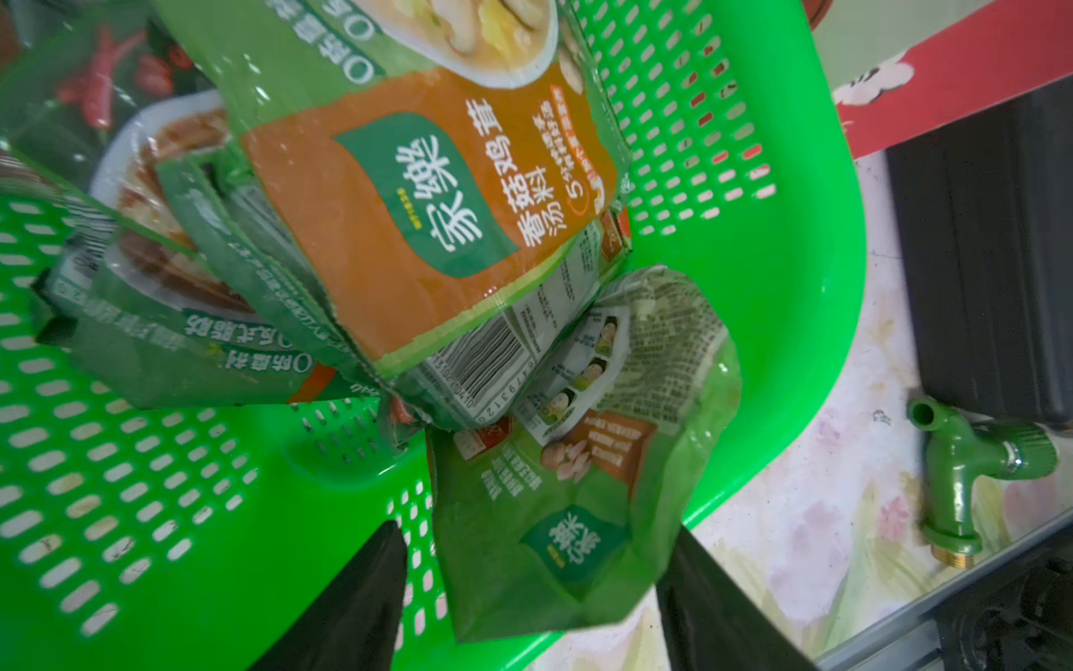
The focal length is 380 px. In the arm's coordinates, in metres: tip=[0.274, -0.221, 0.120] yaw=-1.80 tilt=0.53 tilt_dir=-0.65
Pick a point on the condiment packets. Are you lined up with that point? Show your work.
Condiment packets: pixel (430, 233)
Spot straight below the gripper: (530, 539)
Offset right in the picture ≈ -0.025 m
Offset up in the picture ≈ 0.074 m
Picture right, in the arm's axes = (cos(yaw), sin(yaw)) = (cos(-1.80), sin(-1.80)) = (-0.227, -0.974)
Picture up, in the arm's axes = (-sin(yaw), cos(yaw)) = (0.974, -0.227)
Move = offset right · picture right + offset up · picture up = -0.025 · (-0.227, -0.974) + 0.074 · (0.974, -0.227) = (0.078, 0.008) m
New position = tip + move = (0.274, -0.221) + (0.078, 0.008) = (0.352, -0.213) m
Distance to move = √(0.078² + 0.008²) = 0.078 m
Lined up (within 0.02 m)? 0.078 ≥ 0.02, so no
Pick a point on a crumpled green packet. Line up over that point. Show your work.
Crumpled green packet: pixel (581, 465)
Spot straight below the gripper: (530, 539)
Offset right in the picture ≈ 0.017 m
Offset up in the picture ≈ 0.013 m
Picture right, in the arm's axes = (cos(yaw), sin(yaw)) = (cos(-1.80), sin(-1.80)) = (-0.227, -0.974)
Picture up, in the arm's axes = (-sin(yaw), cos(yaw)) = (0.974, -0.227)
Move = offset right · picture right + offset up · picture up = 0.017 · (-0.227, -0.974) + 0.013 · (0.974, -0.227) = (0.009, -0.020) m
New position = tip + move = (0.274, -0.221) + (0.009, -0.020) = (0.283, -0.241) m
Distance to move = √(0.009² + (-0.020)²) = 0.022 m
Already lined up (within 0.02 m)? 0.022 ≥ 0.02, so no
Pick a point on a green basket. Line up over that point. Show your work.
Green basket: pixel (784, 290)
Spot straight below the gripper: (530, 539)
Offset right in the picture ≈ 0.096 m
Offset up in the picture ≈ 0.063 m
Picture right, in the arm's axes = (cos(yaw), sin(yaw)) = (cos(-1.80), sin(-1.80)) = (-0.227, -0.974)
Picture up, in the arm's axes = (-sin(yaw), cos(yaw)) = (0.974, -0.227)
Move = offset right · picture right + offset up · picture up = 0.096 · (-0.227, -0.974) + 0.063 · (0.974, -0.227) = (0.040, -0.108) m
New position = tip + move = (0.274, -0.221) + (0.040, -0.108) = (0.314, -0.329) m
Distance to move = √(0.040² + (-0.108)²) = 0.115 m
Already lined up (within 0.02 m)? 0.115 ≥ 0.02, so no
